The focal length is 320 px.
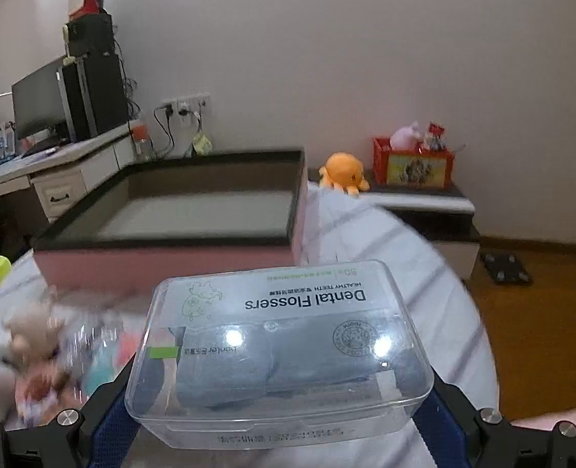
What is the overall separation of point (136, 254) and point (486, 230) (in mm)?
1779

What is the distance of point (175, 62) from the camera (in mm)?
1255

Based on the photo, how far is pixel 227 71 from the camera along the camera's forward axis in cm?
127.1

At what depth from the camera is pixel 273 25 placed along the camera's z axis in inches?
45.27

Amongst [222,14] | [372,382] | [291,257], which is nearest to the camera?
[372,382]

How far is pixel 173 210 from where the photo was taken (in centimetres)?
41.0

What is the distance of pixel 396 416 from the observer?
0.253ft

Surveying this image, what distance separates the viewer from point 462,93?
3.929 ft

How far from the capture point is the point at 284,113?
1.354 meters

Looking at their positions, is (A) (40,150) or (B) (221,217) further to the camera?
(A) (40,150)

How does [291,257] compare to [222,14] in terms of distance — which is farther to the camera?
[222,14]

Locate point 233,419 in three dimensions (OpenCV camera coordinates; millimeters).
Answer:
(-14, 48, 71)

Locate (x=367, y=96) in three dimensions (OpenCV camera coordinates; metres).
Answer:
(0.349, -0.611, 1.277)

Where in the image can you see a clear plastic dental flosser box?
(283, 351)

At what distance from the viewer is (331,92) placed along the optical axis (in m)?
1.286

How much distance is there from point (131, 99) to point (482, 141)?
5.700 feet

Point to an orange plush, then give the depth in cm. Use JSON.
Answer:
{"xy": [342, 172], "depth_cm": 116.5}

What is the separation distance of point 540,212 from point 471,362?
6.043ft

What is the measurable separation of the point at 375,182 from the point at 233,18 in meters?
0.955
